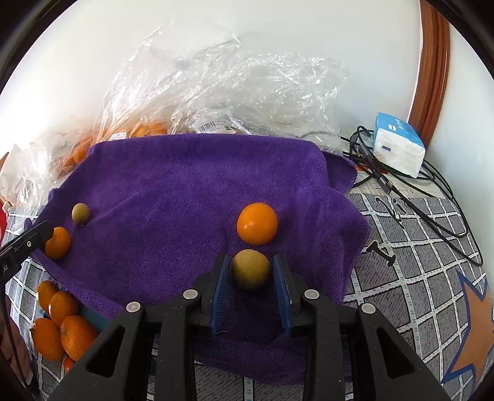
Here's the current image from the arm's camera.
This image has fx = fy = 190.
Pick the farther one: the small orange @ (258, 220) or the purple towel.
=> the purple towel
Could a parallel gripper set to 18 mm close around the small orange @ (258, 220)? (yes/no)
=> no
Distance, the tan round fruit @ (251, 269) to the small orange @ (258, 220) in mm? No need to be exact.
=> ~37 mm
